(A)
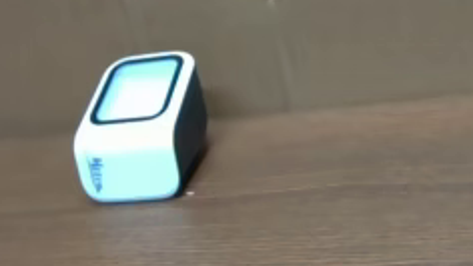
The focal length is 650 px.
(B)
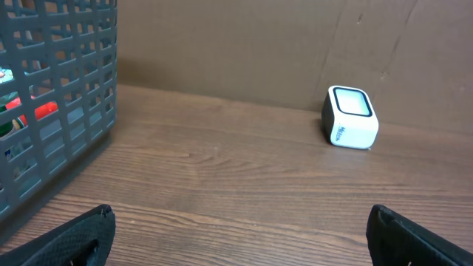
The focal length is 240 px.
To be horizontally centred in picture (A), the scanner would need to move right.
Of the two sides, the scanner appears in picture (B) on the right.
